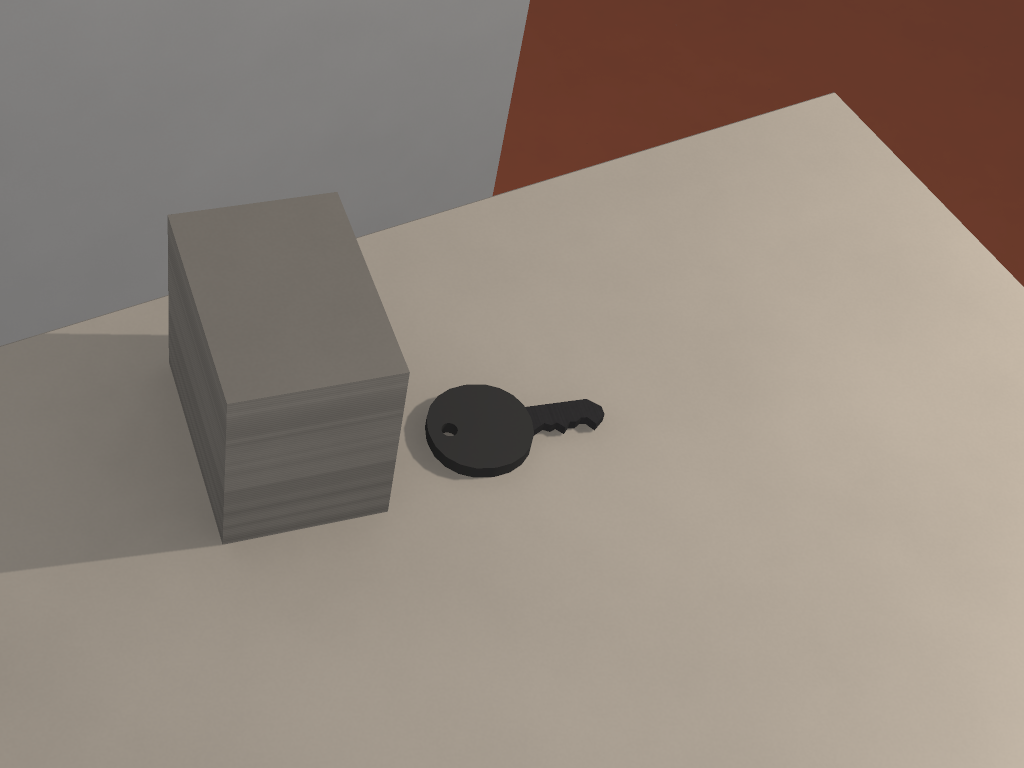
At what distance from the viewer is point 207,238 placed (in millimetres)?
370

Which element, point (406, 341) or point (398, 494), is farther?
point (406, 341)

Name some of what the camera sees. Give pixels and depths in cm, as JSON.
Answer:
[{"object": "block", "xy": [283, 365], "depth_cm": 35.0}]

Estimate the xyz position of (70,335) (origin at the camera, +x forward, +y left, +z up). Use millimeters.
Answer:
(411, 107, 12)

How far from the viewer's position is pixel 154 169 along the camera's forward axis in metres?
0.64

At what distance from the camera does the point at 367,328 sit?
0.36 m

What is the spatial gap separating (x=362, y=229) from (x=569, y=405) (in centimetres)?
33.2

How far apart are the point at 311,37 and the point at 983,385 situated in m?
0.30

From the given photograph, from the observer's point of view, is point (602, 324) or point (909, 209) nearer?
point (602, 324)

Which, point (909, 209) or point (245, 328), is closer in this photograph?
point (245, 328)

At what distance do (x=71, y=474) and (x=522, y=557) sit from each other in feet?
0.34

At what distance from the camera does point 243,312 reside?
35.7 centimetres

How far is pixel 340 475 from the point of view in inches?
14.71

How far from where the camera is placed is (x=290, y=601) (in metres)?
0.37

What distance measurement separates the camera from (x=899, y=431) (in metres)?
0.43

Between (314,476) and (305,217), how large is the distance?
58 mm

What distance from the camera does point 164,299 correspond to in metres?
0.42

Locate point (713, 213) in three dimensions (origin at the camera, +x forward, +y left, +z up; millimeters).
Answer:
(474, -56, 48)
